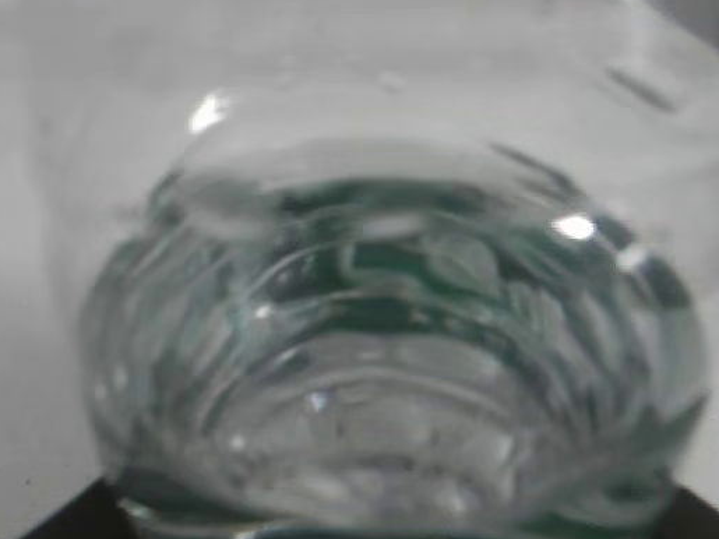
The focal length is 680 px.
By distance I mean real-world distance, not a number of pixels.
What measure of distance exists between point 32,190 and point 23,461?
0.480ft

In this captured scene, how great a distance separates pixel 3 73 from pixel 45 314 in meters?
0.249

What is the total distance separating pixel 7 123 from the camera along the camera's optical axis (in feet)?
1.103

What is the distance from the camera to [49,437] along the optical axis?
174mm

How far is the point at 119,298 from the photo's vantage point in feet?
0.717

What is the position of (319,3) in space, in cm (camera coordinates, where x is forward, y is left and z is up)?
(56.1, 3.3, 22.0)

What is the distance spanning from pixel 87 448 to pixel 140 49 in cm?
34.6

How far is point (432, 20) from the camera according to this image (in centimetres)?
52.9

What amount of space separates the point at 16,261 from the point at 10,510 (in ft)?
0.348

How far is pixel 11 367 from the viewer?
7.67 inches

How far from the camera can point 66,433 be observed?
17.5 cm

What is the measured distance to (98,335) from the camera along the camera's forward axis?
0.204 m

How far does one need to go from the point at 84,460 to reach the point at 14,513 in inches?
0.71

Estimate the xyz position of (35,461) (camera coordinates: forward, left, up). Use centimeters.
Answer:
(16.8, 7.7, -4.6)

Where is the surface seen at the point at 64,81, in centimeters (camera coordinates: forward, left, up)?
(39.1, 16.8, 10.7)

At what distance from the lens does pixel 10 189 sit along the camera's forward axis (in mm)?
281

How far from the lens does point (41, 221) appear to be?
26.1 cm
